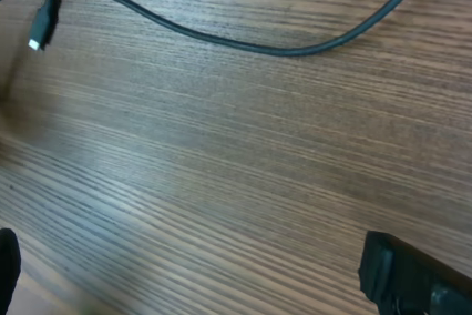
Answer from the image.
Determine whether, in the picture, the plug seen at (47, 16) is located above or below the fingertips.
above
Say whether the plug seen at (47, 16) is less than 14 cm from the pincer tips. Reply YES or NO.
NO
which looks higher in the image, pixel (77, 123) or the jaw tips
pixel (77, 123)
